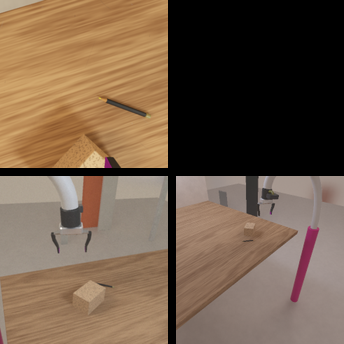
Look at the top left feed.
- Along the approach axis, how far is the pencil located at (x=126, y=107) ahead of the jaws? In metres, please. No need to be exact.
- Approx. 0.16 m.
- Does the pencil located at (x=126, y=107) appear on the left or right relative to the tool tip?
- Right, as far as I can tell.
